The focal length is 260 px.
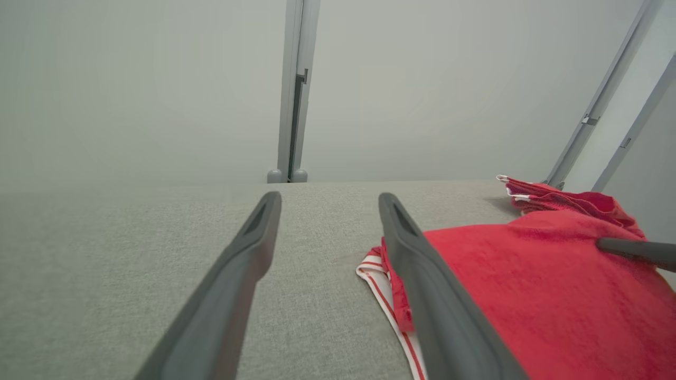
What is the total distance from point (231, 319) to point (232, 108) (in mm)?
626

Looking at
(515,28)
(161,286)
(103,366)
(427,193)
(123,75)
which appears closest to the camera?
(103,366)

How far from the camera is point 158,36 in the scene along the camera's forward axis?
1.646 feet

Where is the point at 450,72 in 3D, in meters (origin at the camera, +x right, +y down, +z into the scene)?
(0.312, -0.304, 0.709)

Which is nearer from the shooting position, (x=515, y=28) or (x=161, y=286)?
(x=161, y=286)

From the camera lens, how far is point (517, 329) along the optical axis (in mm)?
200

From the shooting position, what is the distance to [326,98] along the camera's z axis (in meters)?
0.661

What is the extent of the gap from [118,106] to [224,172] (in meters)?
0.264

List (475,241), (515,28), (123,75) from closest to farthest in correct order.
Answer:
(475,241) → (123,75) → (515,28)

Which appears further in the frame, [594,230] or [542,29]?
[542,29]

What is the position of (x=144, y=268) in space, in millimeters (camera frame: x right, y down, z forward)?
(-171, 77, 226)

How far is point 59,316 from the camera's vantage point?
0.579ft

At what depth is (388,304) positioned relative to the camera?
0.225 metres

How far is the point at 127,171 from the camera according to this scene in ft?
2.014

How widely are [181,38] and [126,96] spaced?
17.4 cm

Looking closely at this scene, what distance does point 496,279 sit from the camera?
0.751 feet

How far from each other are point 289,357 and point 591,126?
47.18 inches

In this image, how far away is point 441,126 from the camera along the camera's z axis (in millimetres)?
792

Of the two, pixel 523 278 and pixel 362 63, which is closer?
pixel 523 278

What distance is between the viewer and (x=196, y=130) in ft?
2.004

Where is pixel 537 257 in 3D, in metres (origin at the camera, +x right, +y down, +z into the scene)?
(0.186, 0.070, 0.236)

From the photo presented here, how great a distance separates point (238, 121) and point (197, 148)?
12.1 centimetres

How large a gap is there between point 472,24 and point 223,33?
60.9cm
